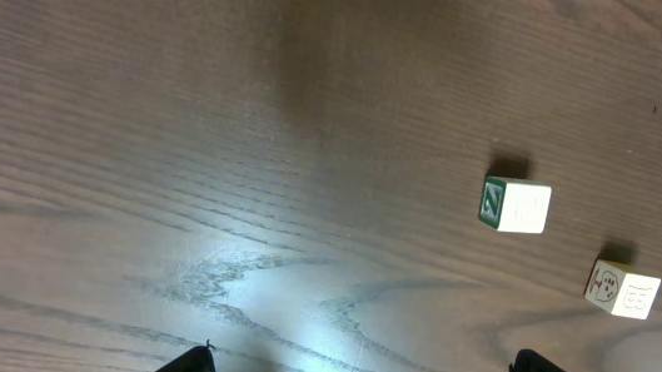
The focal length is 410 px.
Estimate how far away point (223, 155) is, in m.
0.238
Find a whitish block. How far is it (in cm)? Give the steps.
Pixel: (620, 289)
Endpoints: (612, 314), (630, 267)
Span in the image = √((630 − 612)² + (314 − 267)²) = 50 px
Actual span ≈ 3.4 cm
Distance = focal length × actual span / span in the image = 410 × 3.4 / 50 = 27.9 cm
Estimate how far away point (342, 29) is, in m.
0.232
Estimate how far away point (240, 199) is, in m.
0.246
